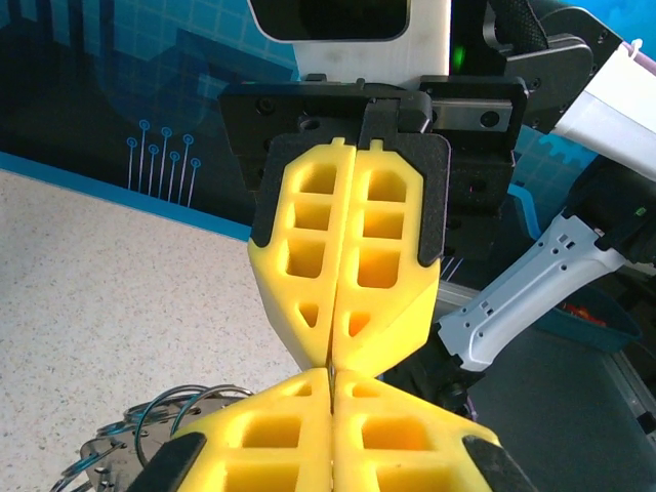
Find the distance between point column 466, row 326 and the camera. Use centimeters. 45.0 centimeters
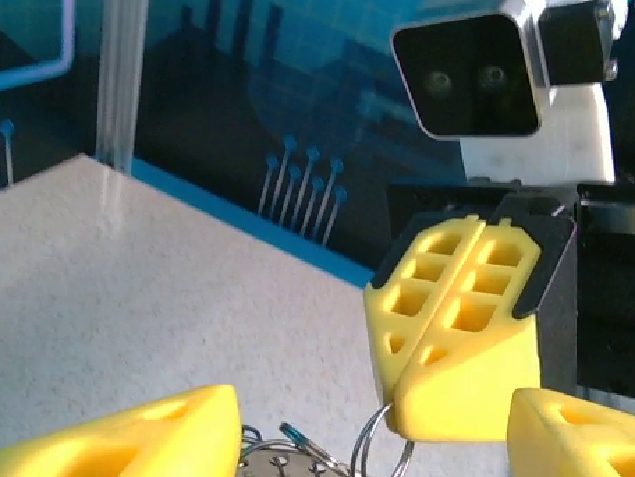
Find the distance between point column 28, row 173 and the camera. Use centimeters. 76.0 centimeters
